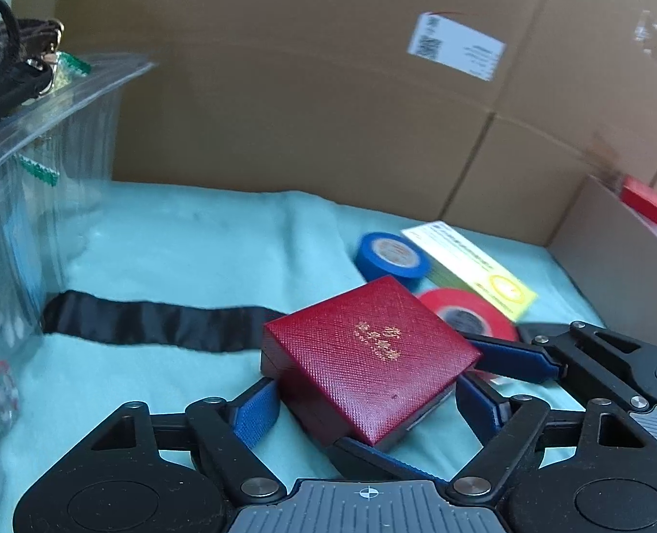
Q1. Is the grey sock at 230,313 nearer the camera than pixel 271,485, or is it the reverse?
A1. not visible

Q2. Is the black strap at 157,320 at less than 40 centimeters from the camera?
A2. yes

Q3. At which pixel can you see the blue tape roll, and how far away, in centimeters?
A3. 390,255, 26.9 centimeters

